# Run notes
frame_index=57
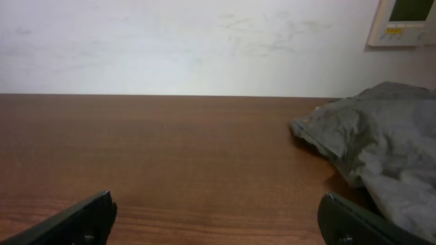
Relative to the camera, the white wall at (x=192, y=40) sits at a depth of 57 cm.
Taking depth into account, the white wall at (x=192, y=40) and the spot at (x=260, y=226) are 47 cm apart.
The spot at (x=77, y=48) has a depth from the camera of 59 cm.
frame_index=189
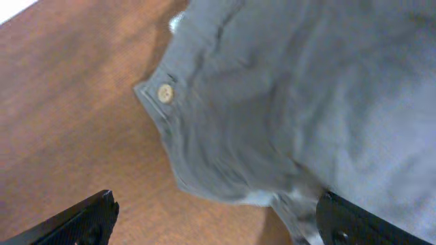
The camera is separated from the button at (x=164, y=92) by 19 cm.
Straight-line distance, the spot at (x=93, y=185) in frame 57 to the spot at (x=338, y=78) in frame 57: 63 cm.
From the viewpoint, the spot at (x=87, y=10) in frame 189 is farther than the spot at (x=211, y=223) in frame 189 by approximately 5 cm.
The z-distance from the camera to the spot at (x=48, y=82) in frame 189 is 23 cm.
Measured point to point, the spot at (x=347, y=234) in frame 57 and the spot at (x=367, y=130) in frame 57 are 34 cm apart.
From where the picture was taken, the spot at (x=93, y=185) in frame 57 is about 33 cm away.
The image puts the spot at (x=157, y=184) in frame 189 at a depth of 20 cm.
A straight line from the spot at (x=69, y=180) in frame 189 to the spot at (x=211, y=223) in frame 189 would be 14 cm long.
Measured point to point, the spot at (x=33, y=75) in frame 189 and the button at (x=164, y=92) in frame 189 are 16 cm apart.
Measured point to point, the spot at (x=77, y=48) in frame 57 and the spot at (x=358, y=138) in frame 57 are 69 cm apart.
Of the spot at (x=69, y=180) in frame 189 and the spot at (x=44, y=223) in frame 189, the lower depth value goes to the spot at (x=44, y=223) in frame 189.
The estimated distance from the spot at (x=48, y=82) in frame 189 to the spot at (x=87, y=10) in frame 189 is 9 cm.
